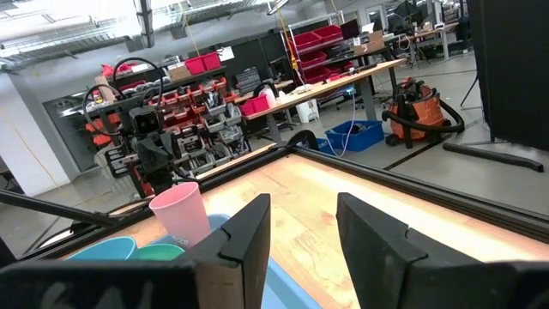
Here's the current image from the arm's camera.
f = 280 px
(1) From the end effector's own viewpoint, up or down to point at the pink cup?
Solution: down
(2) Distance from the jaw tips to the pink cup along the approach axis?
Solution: 0.268 m
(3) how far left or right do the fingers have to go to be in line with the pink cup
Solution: 0.161 m to the left
